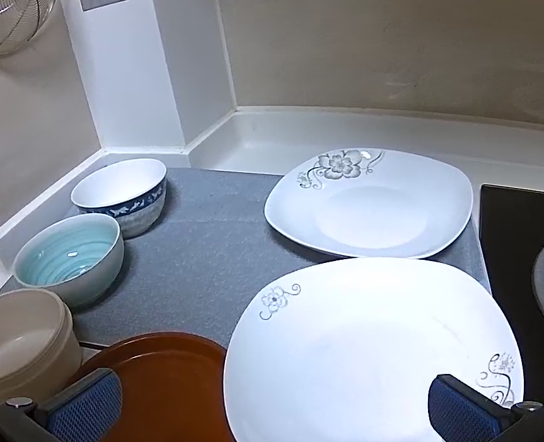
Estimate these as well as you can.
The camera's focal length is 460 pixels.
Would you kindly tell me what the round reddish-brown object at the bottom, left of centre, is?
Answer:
A brown plate
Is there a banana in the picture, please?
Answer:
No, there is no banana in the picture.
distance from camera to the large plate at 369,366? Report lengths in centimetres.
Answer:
31.2 cm.
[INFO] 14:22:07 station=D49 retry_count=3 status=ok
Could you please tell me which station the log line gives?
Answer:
D49
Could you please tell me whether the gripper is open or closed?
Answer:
The gripper is open.
